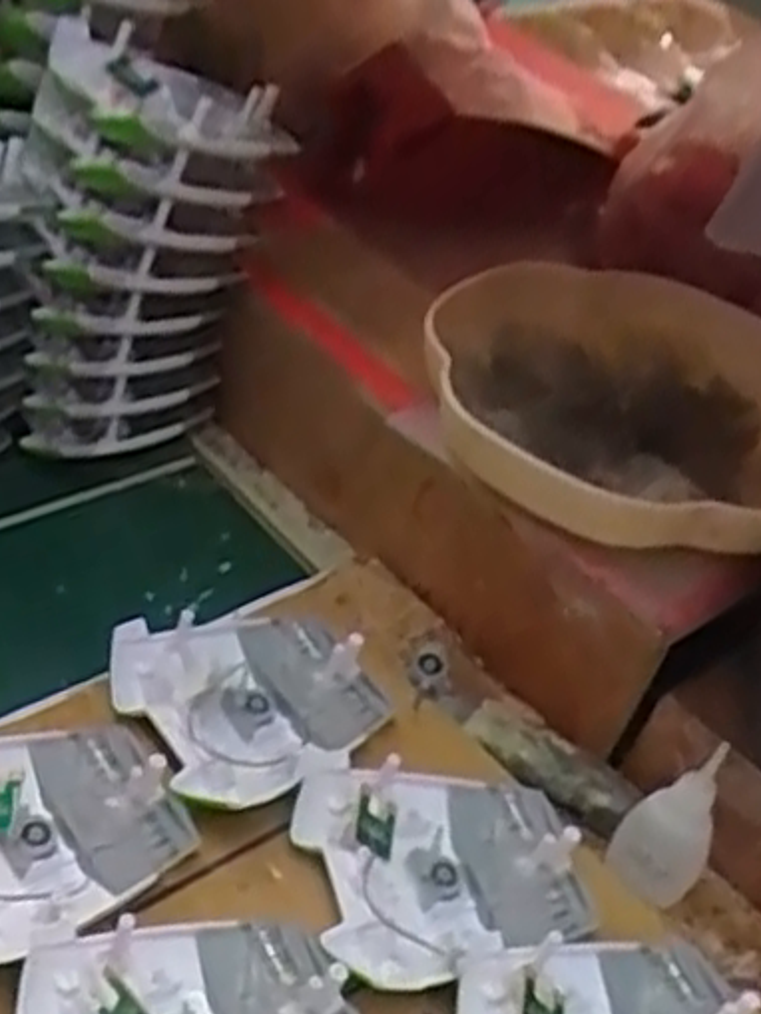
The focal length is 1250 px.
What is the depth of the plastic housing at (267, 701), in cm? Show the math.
Opposite edges: (114, 708), (391, 710)
Physical size ≈ 12.1 cm
Apparent size = √((391 - 114)² + (710 - 708)²) = 277 px
Distance from the camera = focal length × physical size / apparent size = 1250 × 12.1 / 277 = 54.6 cm
